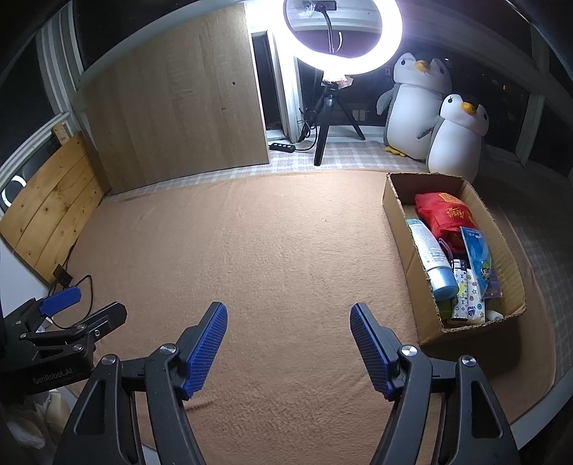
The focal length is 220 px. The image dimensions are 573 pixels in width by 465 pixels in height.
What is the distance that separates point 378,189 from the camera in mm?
390

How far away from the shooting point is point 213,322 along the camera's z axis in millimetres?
95

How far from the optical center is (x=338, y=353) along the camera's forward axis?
230mm

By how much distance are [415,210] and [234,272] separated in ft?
1.045

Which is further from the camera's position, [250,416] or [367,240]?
[367,240]

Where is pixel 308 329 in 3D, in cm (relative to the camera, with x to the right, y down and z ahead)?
(2.5, 9.8, 25.4)

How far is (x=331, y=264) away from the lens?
0.305 m

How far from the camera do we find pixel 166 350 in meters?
0.070

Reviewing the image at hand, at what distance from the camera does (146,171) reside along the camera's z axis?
1.689 ft

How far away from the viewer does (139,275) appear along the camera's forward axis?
33.9 cm

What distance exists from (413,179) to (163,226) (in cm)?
48.7

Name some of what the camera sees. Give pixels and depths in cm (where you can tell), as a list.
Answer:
- tan blanket (287, 250): 33.0 cm
- cardboard box (394, 215): 30.0 cm
- red pouch (446, 215): 25.9 cm
- blue card pack (478, 256)
- tripod (330, 107): 40.2 cm

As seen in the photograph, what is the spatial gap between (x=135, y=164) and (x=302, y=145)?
48.3 cm

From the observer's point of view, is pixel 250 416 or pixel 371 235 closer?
pixel 250 416

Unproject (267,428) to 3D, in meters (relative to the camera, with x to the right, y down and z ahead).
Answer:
(-0.023, 0.199, 0.183)

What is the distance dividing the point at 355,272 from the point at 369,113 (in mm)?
494

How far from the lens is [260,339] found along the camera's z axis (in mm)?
253

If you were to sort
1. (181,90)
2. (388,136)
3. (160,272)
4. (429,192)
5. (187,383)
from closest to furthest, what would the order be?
(187,383) < (429,192) < (160,272) < (181,90) < (388,136)
